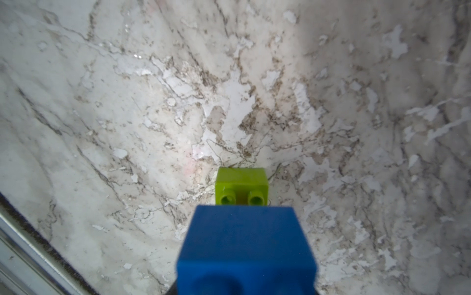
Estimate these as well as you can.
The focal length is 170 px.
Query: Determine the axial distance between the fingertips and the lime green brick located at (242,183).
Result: About 1.4 cm.
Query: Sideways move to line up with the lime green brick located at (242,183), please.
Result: Approximately 0.2 cm right.
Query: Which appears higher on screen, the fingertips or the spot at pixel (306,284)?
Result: The fingertips are higher in the image.
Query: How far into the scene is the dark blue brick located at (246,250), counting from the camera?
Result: It's roughly 5.7 cm from the lens.
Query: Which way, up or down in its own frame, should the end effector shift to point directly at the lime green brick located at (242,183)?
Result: The gripper should go up.
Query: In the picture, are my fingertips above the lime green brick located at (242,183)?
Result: No.
